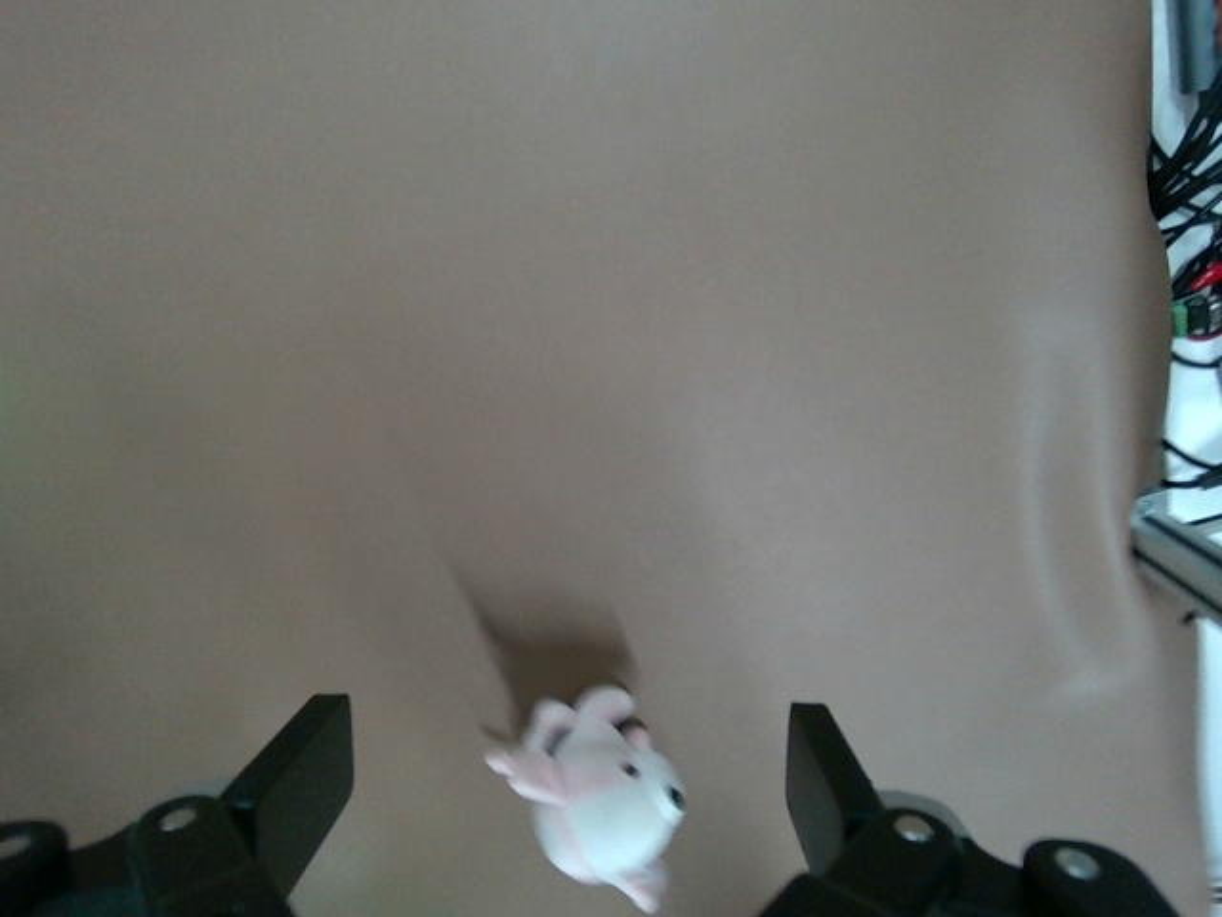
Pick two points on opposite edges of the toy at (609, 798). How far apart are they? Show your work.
Physical size ~ 11.5 cm
Opposite edges: (540, 842), (667, 762)
Size in the image = sqrt((667 - 540)**2 + (842 - 762)**2) = 150 px
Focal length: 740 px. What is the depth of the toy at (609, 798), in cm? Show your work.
Depth = focal length * physical size / size in the image = 740 * 11.5 / 150 = 56.7 cm
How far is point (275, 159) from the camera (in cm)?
50.2
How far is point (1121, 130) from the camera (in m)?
0.492
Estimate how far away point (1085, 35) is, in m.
0.472
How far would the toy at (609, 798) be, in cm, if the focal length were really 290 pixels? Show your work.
Depth = focal length * physical size / size in the image = 290 * 11.5 / 150 = 22.2 cm
